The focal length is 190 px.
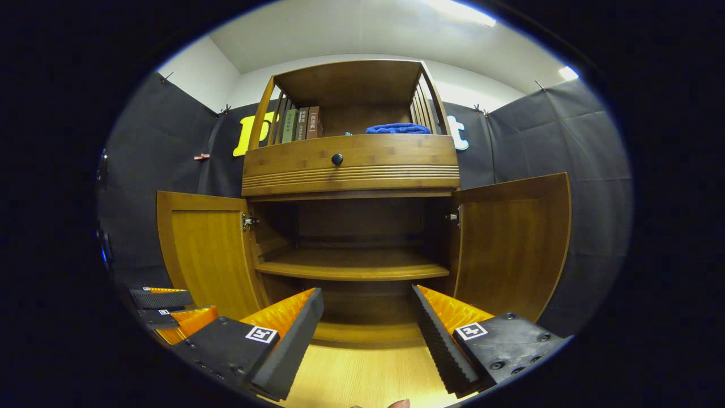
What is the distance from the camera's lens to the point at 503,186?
8.45 inches

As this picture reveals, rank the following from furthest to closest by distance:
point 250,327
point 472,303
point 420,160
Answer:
point 420,160 > point 472,303 > point 250,327

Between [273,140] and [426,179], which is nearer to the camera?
[426,179]

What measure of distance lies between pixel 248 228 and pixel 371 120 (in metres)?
0.73

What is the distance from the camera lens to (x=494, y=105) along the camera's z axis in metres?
0.95

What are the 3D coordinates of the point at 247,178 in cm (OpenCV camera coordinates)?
(-29.8, -8.6, 39.3)

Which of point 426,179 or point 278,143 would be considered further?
point 278,143

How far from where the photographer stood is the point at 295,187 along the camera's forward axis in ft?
1.26

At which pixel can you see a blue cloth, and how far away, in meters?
(396, 128), 0.451 meters

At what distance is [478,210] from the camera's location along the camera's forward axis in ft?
0.95

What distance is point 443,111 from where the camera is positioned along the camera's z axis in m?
0.41

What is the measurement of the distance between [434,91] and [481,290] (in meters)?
0.60

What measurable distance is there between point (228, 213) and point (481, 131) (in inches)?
54.50

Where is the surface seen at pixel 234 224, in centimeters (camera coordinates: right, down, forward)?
(-30.3, 4.4, 34.8)

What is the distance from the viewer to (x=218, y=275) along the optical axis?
0.860 ft

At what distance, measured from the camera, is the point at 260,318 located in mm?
82

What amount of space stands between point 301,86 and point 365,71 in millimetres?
283

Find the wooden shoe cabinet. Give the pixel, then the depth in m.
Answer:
[352, 165], 0.378 m

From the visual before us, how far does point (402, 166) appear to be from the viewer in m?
0.37
